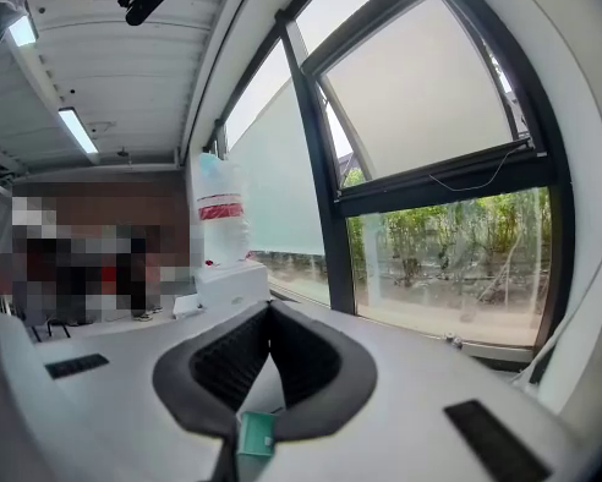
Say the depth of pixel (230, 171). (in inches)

27.7 inches

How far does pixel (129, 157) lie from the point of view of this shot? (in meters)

2.350 meters

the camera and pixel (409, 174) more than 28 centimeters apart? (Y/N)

Y

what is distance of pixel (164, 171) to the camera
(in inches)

115.0 inches

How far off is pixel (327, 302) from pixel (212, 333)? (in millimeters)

1229 millimeters

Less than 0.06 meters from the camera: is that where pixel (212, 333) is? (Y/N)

N

